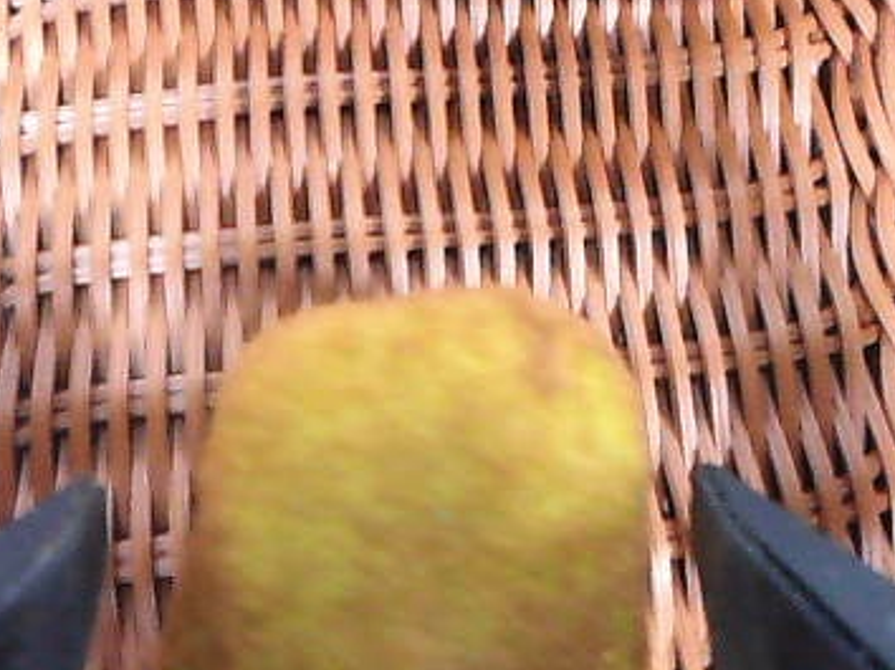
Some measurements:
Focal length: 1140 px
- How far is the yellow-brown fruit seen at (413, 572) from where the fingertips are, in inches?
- roughly 0.5 inches
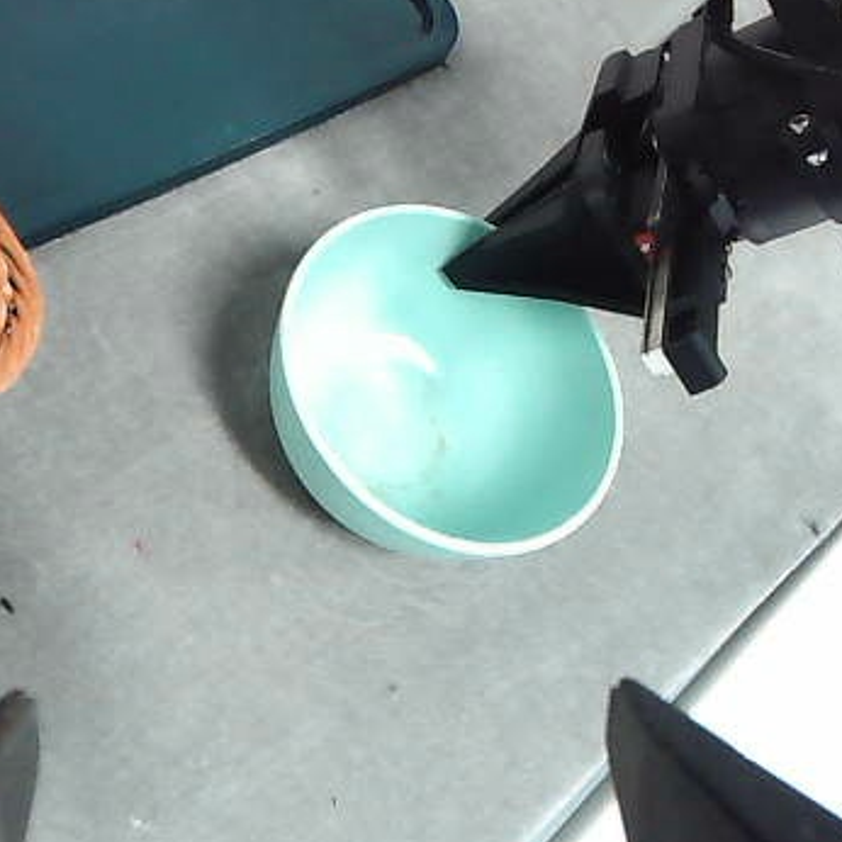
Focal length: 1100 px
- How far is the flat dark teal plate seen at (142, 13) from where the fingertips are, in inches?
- roughly 14.2 inches
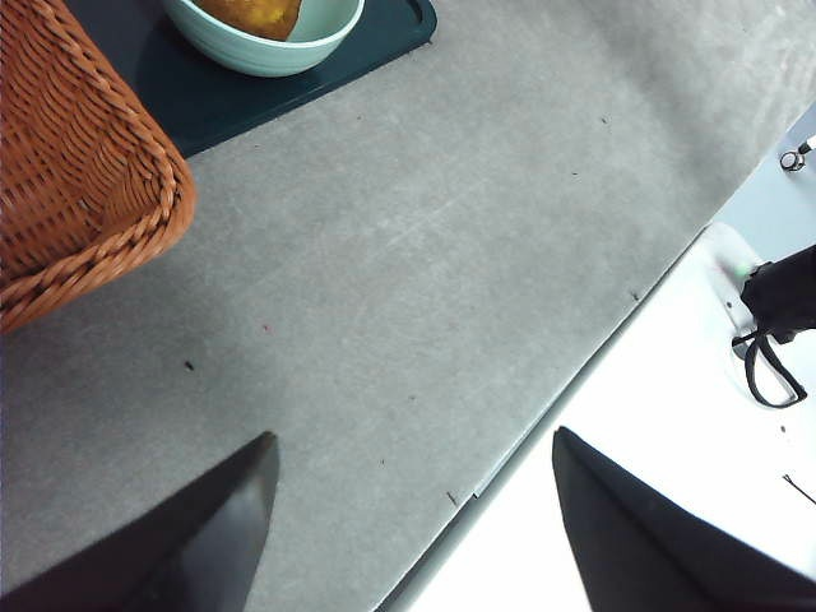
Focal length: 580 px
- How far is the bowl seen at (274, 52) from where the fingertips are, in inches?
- roughly 10.5 inches
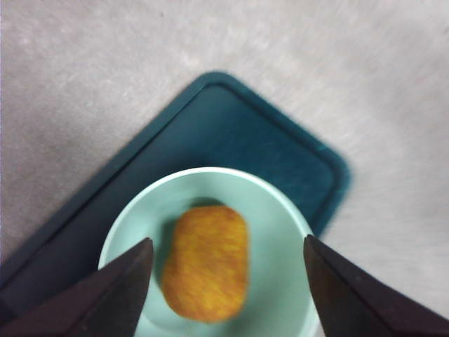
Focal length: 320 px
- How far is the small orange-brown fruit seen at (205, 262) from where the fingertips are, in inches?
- roughly 2.9 inches
